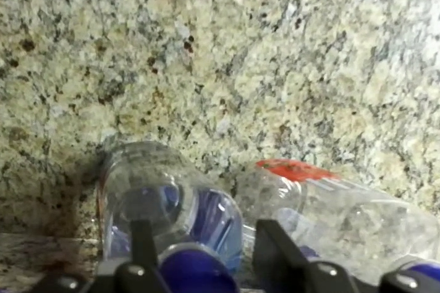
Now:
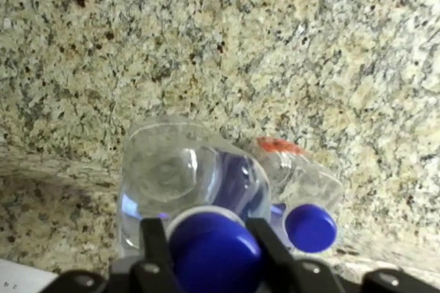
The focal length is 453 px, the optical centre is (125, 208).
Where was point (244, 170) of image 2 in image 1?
moved
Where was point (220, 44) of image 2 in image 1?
[188, 41]
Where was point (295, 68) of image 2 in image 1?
[290, 62]
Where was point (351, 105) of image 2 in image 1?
[365, 102]
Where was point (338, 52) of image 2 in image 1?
[342, 34]
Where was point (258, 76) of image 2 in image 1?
[244, 79]
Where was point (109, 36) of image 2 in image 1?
[28, 45]
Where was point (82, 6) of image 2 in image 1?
out of view
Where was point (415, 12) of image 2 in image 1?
out of view
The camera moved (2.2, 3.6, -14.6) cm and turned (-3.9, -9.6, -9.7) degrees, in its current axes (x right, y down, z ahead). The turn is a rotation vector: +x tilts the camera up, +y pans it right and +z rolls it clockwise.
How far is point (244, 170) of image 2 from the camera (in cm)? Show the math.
Same point in image 1: it moved, so can't triangulate
Estimated depth ≈ 17.4 cm
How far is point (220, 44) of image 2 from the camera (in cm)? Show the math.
Same point in image 1: (188, 41)
Lens distortion: small
With the camera's turn undone = (188, 41) rotated by (3.9, 9.6, 9.7) degrees = (303, 17)
Disparity in x = 303 − 220 = 83 px
Pixels from centre = 303 − 125 = 178 px
Depth = (focal length × move right − pixels from centre × move ahead) / disparity = (453 × 2.2 − 178 × (-14.6)) / 83 = (996.6 − (-2598.8)) / 83 = 3595.4 / 83 = 43.3 cm
